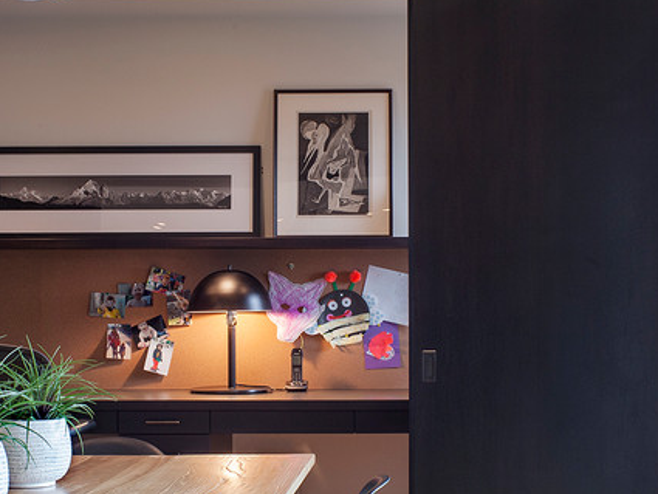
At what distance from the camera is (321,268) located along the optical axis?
5.01m

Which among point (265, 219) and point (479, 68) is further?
point (265, 219)

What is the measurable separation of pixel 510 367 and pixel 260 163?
1.85 meters

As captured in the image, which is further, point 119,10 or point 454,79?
point 119,10

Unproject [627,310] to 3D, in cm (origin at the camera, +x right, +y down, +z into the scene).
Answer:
(99, 21, 361)

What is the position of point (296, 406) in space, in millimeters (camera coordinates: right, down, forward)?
(-132, 646, 4298)

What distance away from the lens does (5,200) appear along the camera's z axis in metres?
4.95

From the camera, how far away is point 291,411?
14.1 feet

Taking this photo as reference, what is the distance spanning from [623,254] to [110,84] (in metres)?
2.58

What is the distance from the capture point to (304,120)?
16.3 feet

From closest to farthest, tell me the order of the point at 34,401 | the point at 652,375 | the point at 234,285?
1. the point at 34,401
2. the point at 652,375
3. the point at 234,285

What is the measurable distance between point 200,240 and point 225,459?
2054mm

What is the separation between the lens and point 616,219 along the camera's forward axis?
3.64 m

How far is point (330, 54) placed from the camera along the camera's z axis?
16.6 ft

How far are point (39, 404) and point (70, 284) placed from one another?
2.89 meters

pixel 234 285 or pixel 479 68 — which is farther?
pixel 234 285

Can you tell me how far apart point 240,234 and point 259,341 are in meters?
0.52

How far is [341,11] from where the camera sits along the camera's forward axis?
4.95 metres

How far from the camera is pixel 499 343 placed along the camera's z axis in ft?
11.8

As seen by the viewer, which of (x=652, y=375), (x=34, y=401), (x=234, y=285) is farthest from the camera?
(x=234, y=285)

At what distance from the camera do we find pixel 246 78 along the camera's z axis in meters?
5.05

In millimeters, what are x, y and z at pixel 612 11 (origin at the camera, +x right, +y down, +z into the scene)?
(938, -777, 3720)

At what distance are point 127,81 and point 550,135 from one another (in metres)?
2.22
